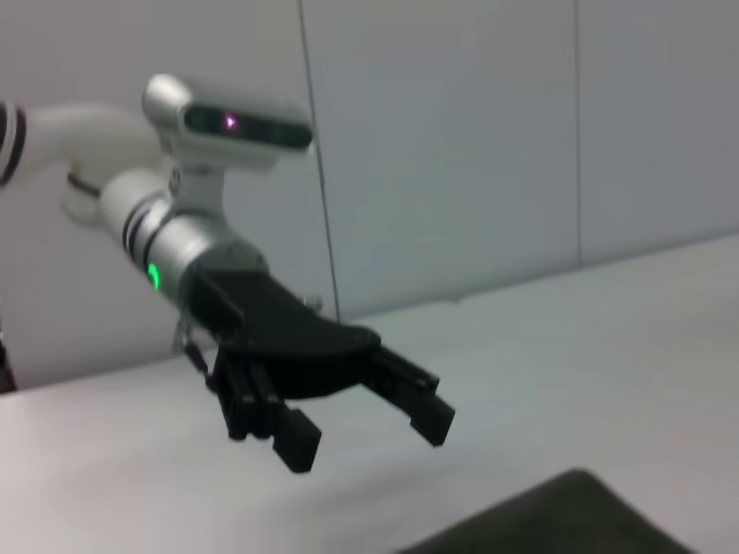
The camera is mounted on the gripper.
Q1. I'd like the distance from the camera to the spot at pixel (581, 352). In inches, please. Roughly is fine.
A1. 30

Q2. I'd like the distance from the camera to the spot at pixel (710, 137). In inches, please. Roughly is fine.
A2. 43

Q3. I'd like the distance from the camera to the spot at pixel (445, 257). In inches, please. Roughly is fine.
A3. 39

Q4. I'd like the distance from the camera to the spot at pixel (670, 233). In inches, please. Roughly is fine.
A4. 44

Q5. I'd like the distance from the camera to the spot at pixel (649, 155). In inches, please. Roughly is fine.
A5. 42

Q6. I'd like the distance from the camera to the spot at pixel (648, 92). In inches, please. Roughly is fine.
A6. 41

